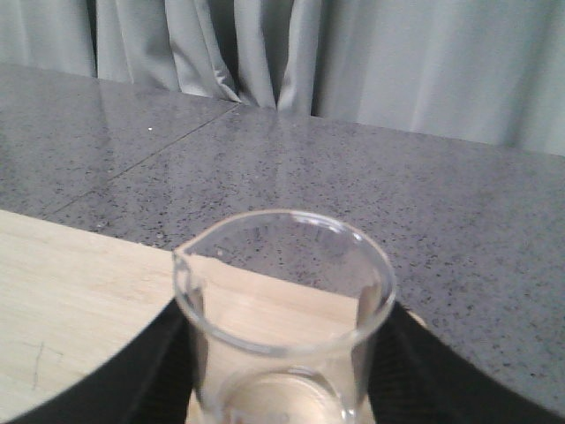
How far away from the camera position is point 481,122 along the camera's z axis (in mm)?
449

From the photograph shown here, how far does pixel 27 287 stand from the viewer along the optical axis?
6.88 inches

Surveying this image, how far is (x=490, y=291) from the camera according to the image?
8.87 inches

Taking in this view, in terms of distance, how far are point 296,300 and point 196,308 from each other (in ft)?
0.156

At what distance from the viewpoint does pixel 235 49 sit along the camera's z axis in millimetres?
499

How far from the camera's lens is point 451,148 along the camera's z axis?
0.429 metres

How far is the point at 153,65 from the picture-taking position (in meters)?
0.527

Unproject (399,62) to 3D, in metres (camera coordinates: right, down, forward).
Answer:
(0.120, -0.149, 0.460)

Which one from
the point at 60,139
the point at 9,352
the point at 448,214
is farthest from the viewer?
the point at 60,139

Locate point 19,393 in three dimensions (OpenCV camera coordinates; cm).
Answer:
(-8.1, 5.8, 13.2)

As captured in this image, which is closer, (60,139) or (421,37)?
(60,139)

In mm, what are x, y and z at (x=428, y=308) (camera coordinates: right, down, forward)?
(69, 51, 209)

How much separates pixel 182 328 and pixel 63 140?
0.327 meters

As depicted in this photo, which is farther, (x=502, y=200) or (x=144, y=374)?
(x=502, y=200)

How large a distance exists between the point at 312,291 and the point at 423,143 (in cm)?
33.2

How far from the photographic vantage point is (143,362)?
0.080m

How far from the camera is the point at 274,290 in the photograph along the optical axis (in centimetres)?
14.2

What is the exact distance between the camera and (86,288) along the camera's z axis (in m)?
0.177

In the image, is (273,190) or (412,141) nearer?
(273,190)

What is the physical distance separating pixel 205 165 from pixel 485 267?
21.3cm

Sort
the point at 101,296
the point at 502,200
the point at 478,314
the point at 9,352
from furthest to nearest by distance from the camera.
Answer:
the point at 502,200
the point at 478,314
the point at 101,296
the point at 9,352

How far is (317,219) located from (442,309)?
11.3 centimetres

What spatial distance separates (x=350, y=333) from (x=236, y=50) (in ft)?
1.506
